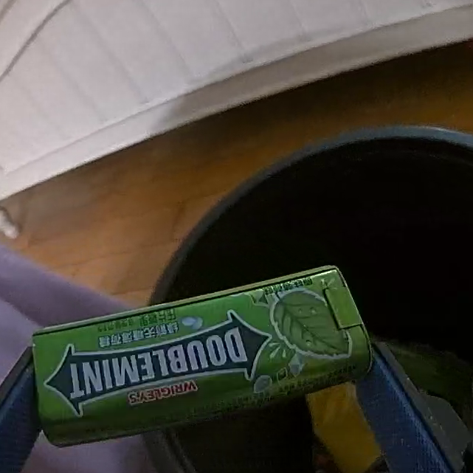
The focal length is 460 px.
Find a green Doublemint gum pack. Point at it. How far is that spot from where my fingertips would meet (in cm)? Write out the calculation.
Where the fingertips would meet: pixel (204, 365), depth: about 12.9 cm
Green Doublemint gum pack: pixel (198, 357), depth: about 10.3 cm
Ahead = object depth - fingertip depth = 10.3 - 12.9 = -2.6 cm
Right of the fingertips: about -0.2 cm
Down from the fingertips: about -0.9 cm
Distance = sqrt(ahead^2 + right^2 + down^2) = sqrt((-2.6)^2 + (-0.2)^2 + (-0.9)^2) = 2.8 cm
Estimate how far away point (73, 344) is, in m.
0.104
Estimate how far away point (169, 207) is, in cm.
114.1
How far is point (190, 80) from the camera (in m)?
0.968
